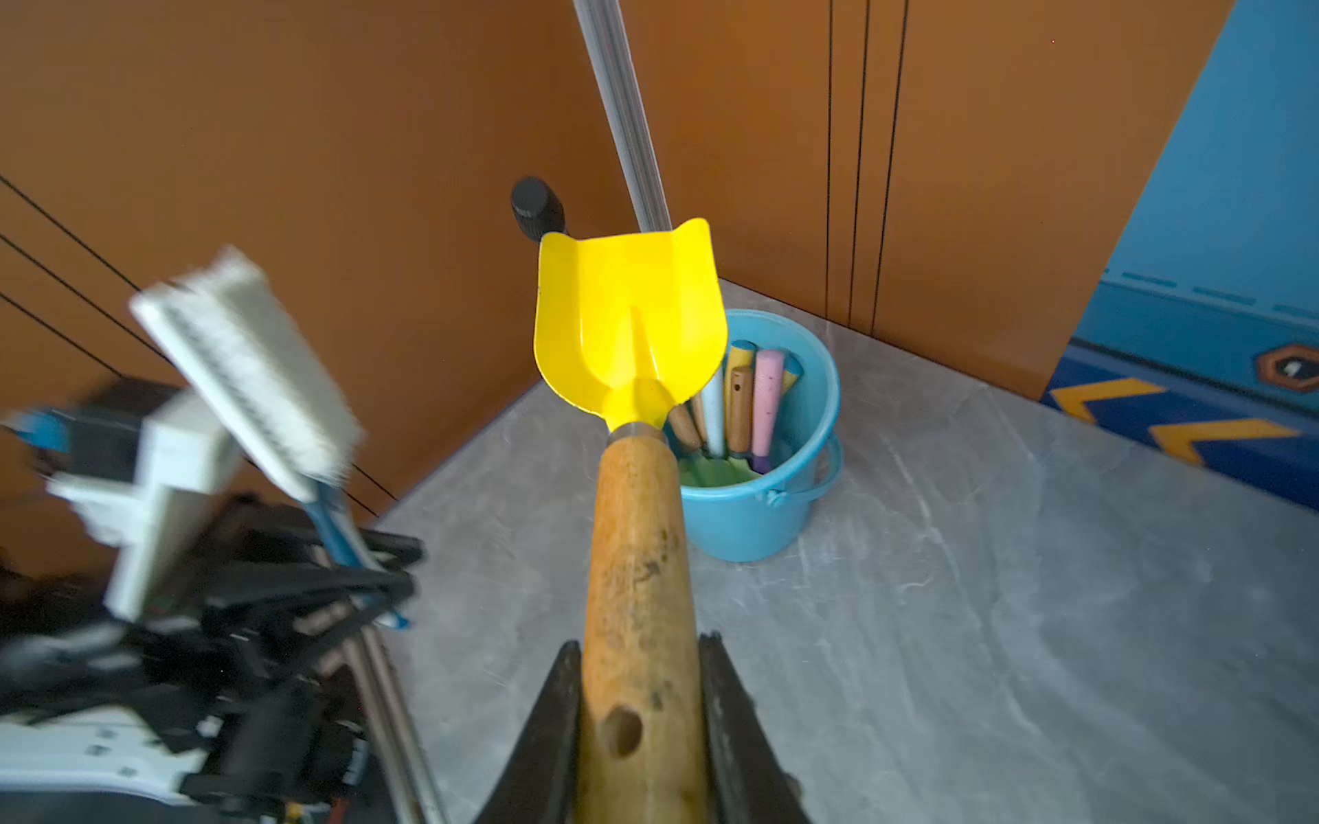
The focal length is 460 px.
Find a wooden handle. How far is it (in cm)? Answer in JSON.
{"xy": [643, 722], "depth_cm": 6.7}
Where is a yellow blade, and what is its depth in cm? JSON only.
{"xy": [629, 304], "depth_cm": 15.0}
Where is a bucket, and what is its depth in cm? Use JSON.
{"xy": [749, 519], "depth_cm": 40.7}
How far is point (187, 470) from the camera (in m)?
0.184
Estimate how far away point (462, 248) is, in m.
0.664
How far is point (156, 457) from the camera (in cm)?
17.9
